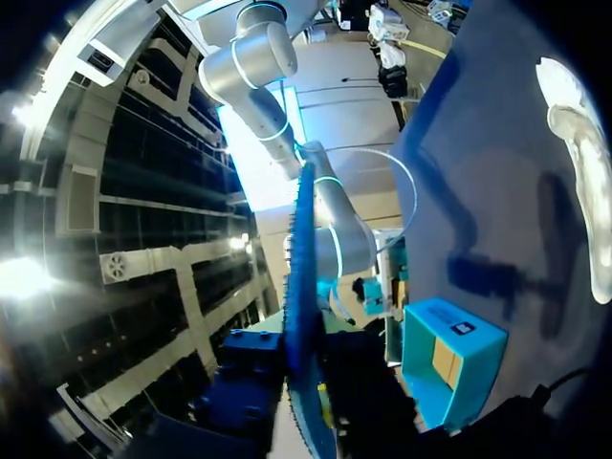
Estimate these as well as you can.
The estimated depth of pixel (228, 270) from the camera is 4.928 m.
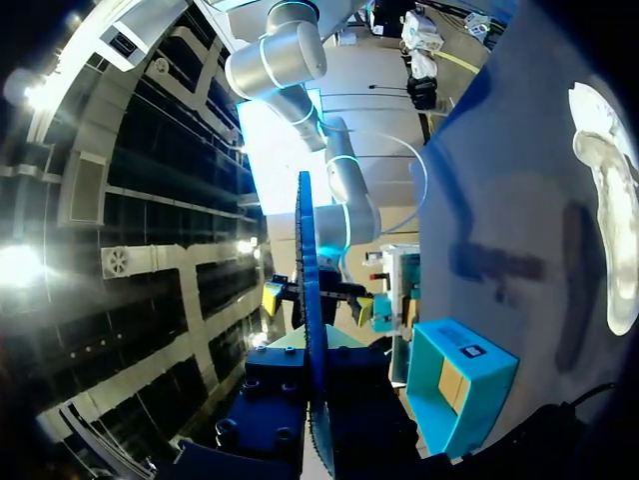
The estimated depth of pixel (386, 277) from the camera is 1.861 m.
